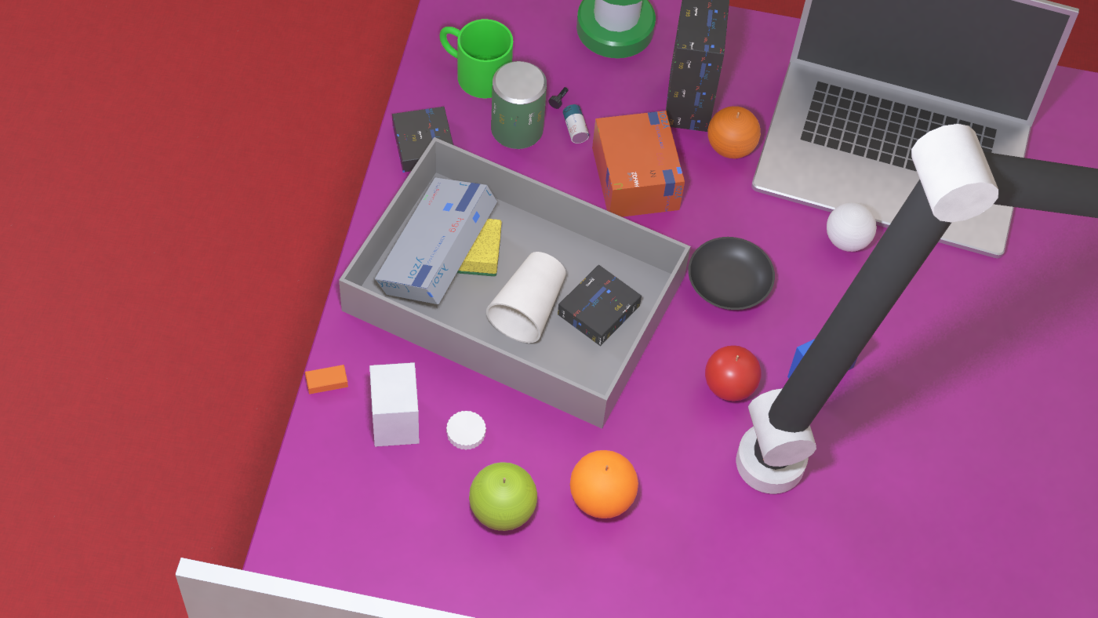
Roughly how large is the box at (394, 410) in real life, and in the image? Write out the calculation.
Physical size: about 10.4 cm
Edge pixels: (392, 364), (397, 443)
Size in the image = sqrt((397 - 392)^2 + (443 - 364)^2) = 79 px
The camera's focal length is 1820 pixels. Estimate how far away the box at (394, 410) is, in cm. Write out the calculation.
Distance = focal length * physical size / size in the image = 1820 * 10.4 / 79 = 239.6 cm
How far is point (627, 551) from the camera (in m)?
2.239
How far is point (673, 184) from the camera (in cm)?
245.7
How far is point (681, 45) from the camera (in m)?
2.446
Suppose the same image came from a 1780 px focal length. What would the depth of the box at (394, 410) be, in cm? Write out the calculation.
Distance = focal length * physical size / size in the image = 1780 * 10.4 / 79 = 234.3 cm
